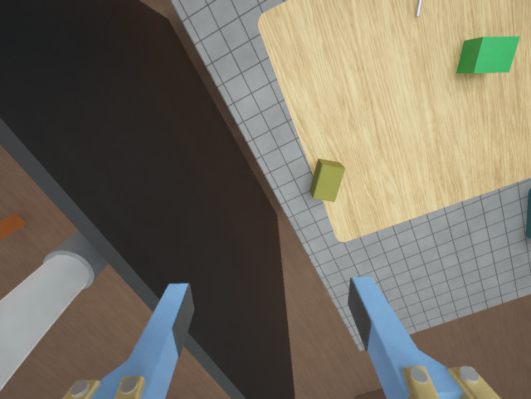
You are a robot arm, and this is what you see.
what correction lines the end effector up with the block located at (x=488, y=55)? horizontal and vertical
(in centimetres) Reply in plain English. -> 28.2 cm to the right and 12.6 cm up, roughly.
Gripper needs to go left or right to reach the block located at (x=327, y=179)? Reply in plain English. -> I'm going with right.
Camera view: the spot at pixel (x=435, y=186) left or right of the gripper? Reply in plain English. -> Right for the spot at pixel (x=435, y=186).
